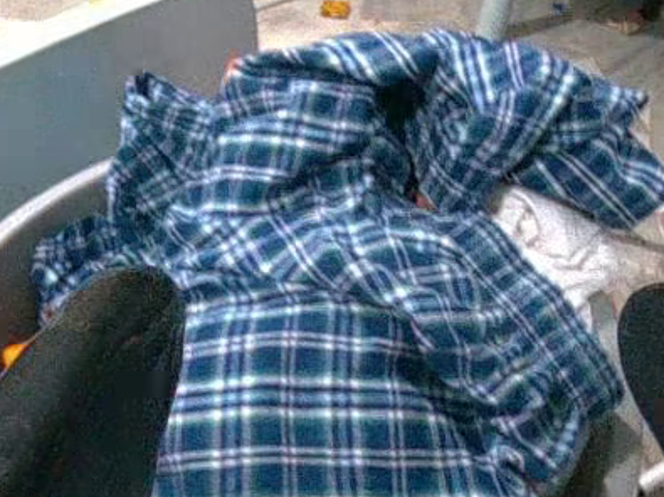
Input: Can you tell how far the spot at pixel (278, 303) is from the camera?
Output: 0.27 meters
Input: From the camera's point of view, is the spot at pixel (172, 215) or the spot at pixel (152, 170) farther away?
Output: the spot at pixel (152, 170)
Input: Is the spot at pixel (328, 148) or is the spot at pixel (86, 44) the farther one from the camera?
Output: the spot at pixel (86, 44)
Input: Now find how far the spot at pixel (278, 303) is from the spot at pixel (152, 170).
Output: 0.19 meters
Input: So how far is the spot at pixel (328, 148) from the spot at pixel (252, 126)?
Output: 0.04 meters
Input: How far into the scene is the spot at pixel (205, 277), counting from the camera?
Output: 0.29 meters
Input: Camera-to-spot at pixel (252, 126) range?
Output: 0.31 meters
